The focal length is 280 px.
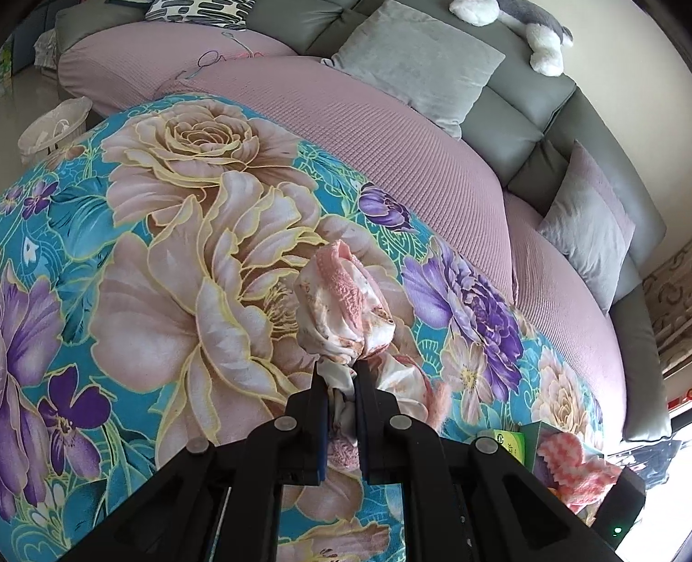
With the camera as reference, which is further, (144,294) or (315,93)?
(315,93)

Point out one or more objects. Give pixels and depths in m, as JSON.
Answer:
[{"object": "bunched pink-and-white cloth", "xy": [343, 308], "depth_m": 0.102}]

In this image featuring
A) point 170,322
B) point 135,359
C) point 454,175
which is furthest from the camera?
point 454,175

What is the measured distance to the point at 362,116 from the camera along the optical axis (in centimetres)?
43.2

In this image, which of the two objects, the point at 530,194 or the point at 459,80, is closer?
the point at 459,80

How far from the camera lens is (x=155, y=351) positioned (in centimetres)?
14.3

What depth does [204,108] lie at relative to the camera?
27.4 centimetres

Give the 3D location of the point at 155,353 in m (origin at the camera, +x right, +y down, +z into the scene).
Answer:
(-0.119, 0.044, 0.142)

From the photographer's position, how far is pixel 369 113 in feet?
1.48

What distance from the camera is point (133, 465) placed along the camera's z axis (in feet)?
0.33

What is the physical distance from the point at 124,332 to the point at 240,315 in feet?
0.27

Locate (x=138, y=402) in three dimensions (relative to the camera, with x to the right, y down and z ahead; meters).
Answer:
(-0.124, 0.071, 0.123)

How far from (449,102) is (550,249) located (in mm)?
441

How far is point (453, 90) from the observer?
0.55 metres

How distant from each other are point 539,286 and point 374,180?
14.78 inches

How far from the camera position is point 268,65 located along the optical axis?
0.44 m

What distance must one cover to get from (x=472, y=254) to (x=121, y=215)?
42.1cm

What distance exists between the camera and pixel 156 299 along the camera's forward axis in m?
0.16
